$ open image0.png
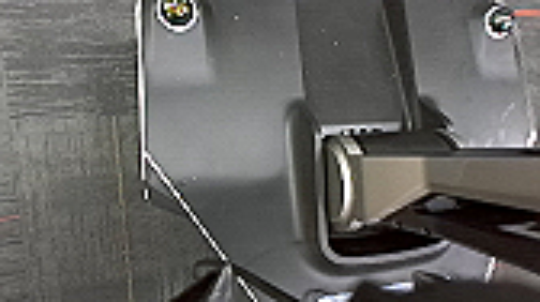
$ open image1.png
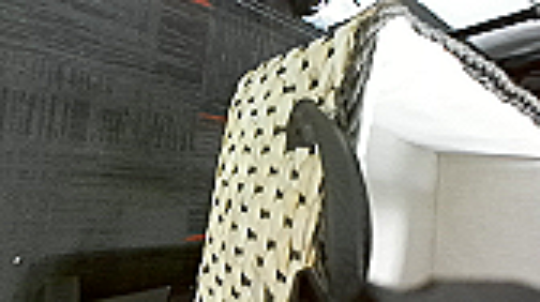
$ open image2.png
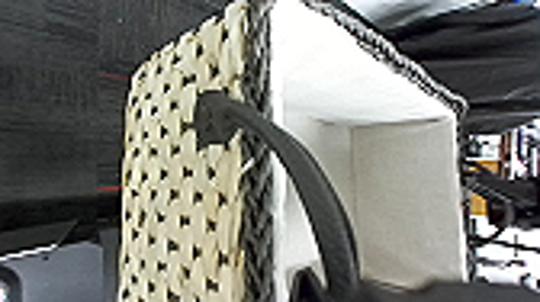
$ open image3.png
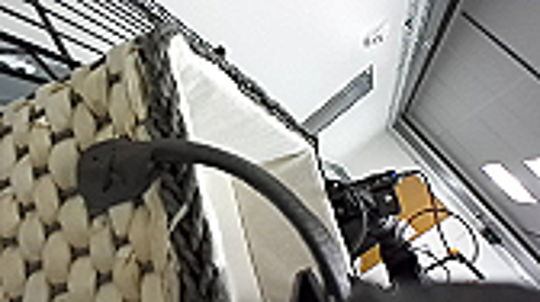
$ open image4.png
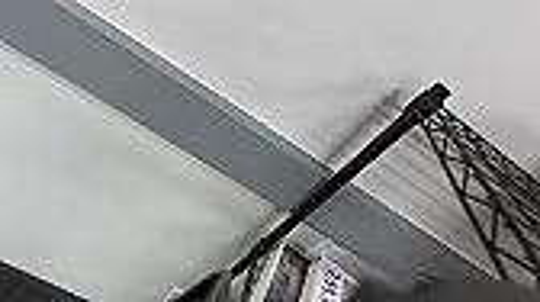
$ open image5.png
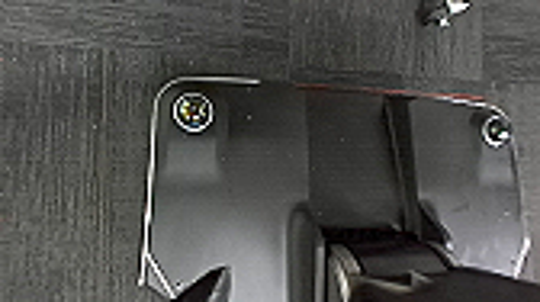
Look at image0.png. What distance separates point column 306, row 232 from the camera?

Roughly 40.9 cm from the viewpoint.

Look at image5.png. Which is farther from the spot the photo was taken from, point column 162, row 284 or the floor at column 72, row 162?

The more distant is the floor at column 72, row 162.

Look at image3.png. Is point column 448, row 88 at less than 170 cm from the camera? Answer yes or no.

No.

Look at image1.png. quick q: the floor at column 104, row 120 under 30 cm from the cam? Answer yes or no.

No.

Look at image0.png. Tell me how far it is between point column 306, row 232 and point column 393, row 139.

Close to 17.4 cm.

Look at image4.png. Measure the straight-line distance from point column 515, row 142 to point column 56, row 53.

That's roughly 83.0 cm.

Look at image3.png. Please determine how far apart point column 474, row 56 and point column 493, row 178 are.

About 175.8 cm apart.

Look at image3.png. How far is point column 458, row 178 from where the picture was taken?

Close to 371.6 cm.

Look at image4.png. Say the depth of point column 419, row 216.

It's roughly 62.8 cm from the lens.

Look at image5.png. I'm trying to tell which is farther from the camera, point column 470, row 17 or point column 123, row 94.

That's point column 470, row 17.

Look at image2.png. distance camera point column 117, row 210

It's about 85.0 cm away.

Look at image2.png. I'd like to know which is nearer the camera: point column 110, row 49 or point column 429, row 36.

Point column 110, row 49 is nearer.

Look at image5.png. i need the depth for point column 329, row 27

Close to 77.2 cm.

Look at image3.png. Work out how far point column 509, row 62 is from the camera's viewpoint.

It's 177.1 cm away.

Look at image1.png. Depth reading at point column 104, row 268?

Roughly 64.3 cm.

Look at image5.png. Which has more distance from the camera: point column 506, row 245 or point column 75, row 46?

Point column 75, row 46 lies farther out.

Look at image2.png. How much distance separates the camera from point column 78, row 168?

I'd estimate 77.9 cm.

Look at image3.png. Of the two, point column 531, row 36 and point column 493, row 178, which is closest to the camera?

Point column 531, row 36, it seems.

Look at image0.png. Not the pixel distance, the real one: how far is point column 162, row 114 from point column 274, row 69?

Roughly 17.4 cm.

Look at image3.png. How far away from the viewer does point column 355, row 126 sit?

The depth is 287.1 cm.

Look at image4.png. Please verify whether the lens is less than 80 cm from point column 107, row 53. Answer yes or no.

Yes.

